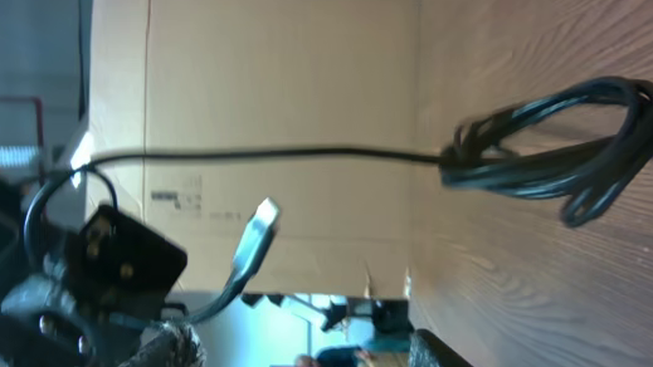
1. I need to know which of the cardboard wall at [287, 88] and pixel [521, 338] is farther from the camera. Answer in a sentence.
That's the cardboard wall at [287, 88].
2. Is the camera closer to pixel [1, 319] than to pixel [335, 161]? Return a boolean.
True
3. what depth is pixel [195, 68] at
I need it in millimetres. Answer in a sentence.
The depth is 1023 mm.
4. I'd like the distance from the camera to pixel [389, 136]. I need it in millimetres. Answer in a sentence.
It's 1032 mm away.
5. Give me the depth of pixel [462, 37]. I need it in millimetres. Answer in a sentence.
I'd estimate 692 mm.
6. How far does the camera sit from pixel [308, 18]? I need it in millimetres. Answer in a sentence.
I'd estimate 1011 mm.
